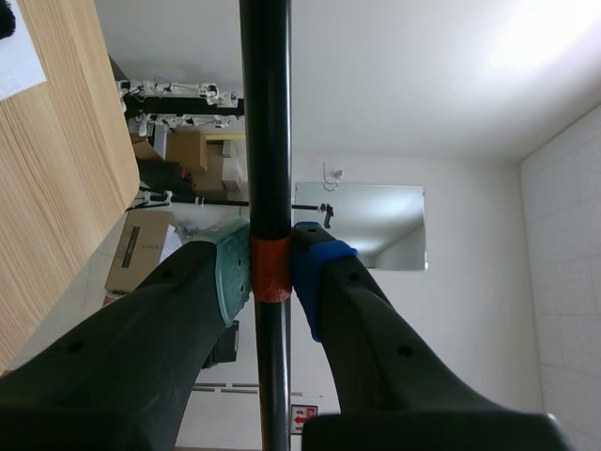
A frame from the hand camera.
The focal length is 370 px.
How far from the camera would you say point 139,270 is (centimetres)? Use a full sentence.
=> The range from the camera to point 139,270 is 204.0 cm.
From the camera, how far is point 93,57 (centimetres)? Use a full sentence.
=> From the lens, point 93,57 is about 49.1 cm away.
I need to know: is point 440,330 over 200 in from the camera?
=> no
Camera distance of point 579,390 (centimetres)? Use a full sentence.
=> In this image, the depth of point 579,390 is roughly 222.9 cm.
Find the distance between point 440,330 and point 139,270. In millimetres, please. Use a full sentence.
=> The 3D distance between point 440,330 and point 139,270 comes to 2043 mm.
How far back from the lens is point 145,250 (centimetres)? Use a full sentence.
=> Measured from the camera, point 145,250 is 207.9 cm away.
